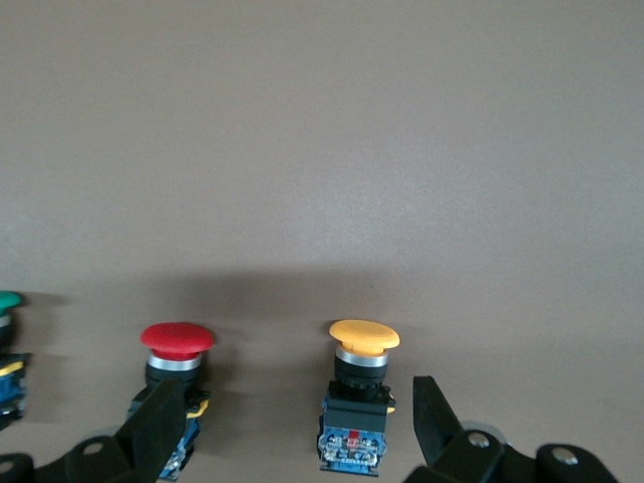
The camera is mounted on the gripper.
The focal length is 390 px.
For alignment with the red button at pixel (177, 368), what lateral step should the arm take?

Left by 7.0 centimetres

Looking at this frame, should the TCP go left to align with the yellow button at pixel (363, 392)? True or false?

False

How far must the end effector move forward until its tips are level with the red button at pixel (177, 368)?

5.0 centimetres

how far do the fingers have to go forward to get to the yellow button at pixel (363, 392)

4.9 centimetres

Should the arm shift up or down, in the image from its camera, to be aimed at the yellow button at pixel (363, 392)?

Down

